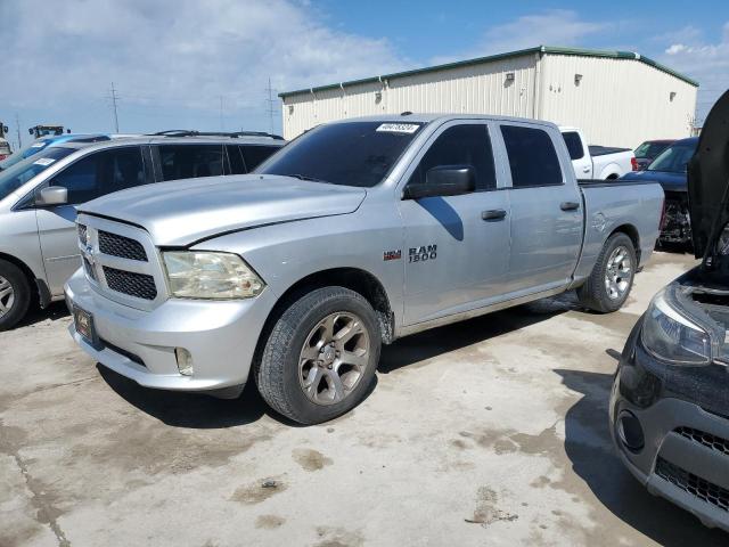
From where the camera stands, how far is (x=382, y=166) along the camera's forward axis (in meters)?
4.08

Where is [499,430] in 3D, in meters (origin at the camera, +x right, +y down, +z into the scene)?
(0.81, 0.94, 3.69)

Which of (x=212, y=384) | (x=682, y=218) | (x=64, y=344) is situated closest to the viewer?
(x=212, y=384)

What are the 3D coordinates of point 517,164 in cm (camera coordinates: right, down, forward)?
(121, -86, 489)

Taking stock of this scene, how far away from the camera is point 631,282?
253 inches

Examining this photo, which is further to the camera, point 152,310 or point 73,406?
point 73,406

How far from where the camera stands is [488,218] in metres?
4.43

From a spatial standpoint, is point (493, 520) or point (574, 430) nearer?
point (493, 520)

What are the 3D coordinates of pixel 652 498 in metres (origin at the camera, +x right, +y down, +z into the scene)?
(1.40, 1.09, 3.00)

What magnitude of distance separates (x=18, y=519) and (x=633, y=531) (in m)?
2.78

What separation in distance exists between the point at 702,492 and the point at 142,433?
288cm

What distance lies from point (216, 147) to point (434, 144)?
127 inches

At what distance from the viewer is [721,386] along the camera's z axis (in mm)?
2258

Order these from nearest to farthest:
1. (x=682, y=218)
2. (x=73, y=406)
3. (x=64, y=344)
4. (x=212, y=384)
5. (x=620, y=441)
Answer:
(x=620, y=441) < (x=212, y=384) < (x=73, y=406) < (x=64, y=344) < (x=682, y=218)

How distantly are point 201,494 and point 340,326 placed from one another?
1.22m

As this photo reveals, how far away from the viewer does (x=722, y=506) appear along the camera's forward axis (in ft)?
7.39

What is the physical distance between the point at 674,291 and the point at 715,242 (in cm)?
46

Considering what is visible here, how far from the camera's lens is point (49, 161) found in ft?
19.1

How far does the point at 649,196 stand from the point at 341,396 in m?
4.31

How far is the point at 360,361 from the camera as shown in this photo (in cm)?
382

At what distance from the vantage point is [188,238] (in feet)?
10.3

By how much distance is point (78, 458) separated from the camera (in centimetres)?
334

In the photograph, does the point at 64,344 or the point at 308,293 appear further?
the point at 64,344
